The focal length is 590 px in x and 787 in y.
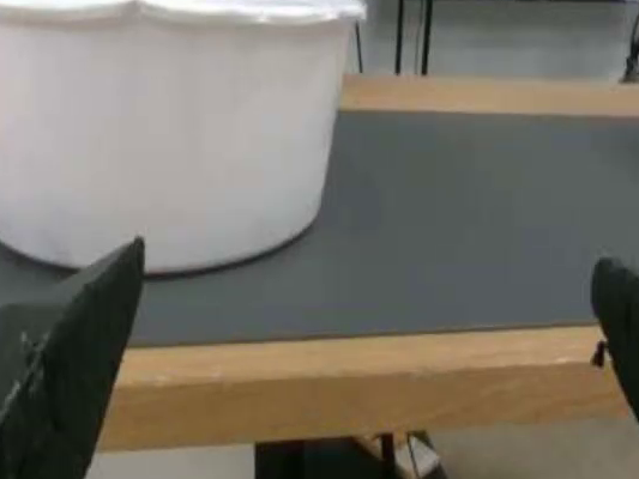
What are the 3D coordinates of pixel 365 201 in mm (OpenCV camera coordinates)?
(30, -19, 380)

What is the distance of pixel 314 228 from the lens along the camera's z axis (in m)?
0.340

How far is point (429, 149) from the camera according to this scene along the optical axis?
1.636ft

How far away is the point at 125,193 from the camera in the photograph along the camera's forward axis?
254mm

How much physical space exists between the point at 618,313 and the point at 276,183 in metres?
0.190

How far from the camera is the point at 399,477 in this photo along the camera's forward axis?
131.2cm

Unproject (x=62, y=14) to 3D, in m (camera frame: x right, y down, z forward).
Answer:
(-0.096, -0.063, 0.219)

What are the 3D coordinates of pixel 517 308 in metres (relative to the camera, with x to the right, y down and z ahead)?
(0.093, 0.024, 0.274)

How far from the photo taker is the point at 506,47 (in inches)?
124.51

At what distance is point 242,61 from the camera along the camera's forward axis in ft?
0.807

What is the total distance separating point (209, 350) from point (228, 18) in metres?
0.100

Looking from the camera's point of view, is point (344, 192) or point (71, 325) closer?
point (71, 325)

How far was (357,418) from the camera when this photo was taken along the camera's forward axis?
0.239 metres

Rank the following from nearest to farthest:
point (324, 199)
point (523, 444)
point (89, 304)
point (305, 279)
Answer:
point (89, 304) → point (305, 279) → point (324, 199) → point (523, 444)

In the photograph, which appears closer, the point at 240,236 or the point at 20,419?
the point at 20,419

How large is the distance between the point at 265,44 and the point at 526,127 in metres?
0.422

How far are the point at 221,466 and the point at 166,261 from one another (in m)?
0.819

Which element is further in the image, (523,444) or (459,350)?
(523,444)

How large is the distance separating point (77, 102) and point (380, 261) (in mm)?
158

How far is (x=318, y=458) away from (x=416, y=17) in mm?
2124

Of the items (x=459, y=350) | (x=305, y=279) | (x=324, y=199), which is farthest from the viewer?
(x=324, y=199)

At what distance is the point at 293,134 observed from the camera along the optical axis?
281 millimetres

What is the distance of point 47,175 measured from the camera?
0.254 metres
